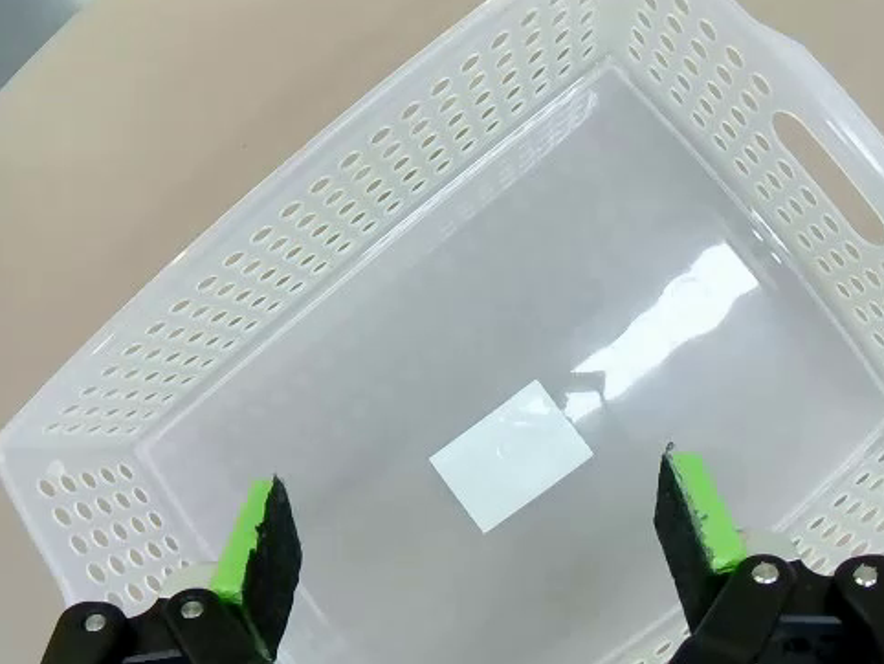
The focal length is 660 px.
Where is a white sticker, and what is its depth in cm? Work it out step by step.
Location: (523, 446)
Endpoints: (457, 496), (565, 416)
Span in the image = √((565 - 457)² + (496 - 416)²) = 134 px
Physical span ≈ 5.0 cm
Distance = focal length × physical span / span in the image = 660 × 5.0 / 134 = 24.6 cm
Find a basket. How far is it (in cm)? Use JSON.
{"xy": [609, 230], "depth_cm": 24.6}
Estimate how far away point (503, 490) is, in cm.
23.9
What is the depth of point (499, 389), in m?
0.245
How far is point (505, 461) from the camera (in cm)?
24.1
